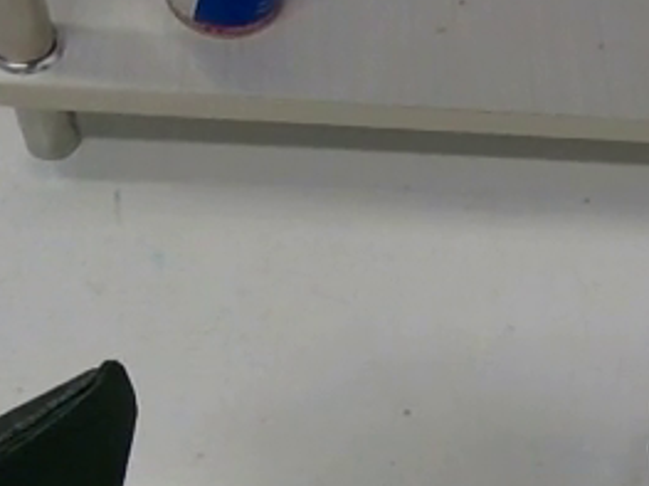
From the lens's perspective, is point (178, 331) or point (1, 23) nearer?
point (1, 23)

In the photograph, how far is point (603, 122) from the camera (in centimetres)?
41.9

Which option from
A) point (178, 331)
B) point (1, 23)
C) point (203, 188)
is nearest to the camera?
point (1, 23)

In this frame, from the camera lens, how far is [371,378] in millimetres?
420

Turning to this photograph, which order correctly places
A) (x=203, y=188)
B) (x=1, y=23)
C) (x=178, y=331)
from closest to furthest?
(x=1, y=23)
(x=178, y=331)
(x=203, y=188)

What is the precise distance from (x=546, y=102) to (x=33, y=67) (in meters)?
0.21

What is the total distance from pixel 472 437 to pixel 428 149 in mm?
148

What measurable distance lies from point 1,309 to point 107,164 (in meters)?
0.08

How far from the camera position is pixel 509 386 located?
0.42 meters

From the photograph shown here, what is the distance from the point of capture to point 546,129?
423mm

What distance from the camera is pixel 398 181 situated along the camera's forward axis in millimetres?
469

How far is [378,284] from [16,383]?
0.16m

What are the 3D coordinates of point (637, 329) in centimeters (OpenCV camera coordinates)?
(14.7, 4.1, 44.0)

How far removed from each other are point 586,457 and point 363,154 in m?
0.18

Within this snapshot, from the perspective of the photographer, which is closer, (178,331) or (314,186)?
(178,331)

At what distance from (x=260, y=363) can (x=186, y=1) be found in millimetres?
154

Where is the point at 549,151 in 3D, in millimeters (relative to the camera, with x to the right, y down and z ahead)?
(114, -46, 484)

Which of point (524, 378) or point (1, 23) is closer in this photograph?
point (1, 23)

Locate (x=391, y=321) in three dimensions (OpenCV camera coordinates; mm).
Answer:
(31, 36, 434)

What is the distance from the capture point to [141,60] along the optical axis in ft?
1.35

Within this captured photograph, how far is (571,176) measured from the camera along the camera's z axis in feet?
1.57

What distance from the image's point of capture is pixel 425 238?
455 millimetres

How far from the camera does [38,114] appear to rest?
434mm
